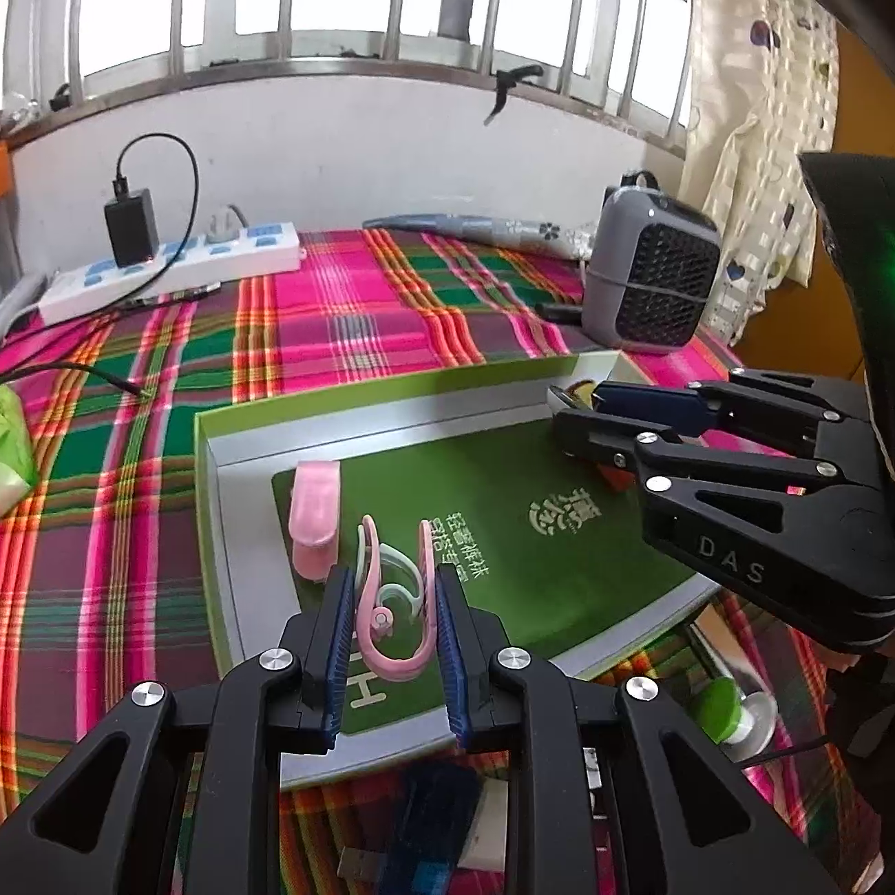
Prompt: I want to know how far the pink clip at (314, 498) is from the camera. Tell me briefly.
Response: Approximately 6.1 in.

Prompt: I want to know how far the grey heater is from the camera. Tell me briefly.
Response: Approximately 9.2 in.

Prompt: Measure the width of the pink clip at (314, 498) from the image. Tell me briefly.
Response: Somewhere near 0.7 in.

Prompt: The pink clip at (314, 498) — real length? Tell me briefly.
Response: Around 1.8 in long.

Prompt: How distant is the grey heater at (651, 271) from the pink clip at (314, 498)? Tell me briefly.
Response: Somewhere around 10.7 in.

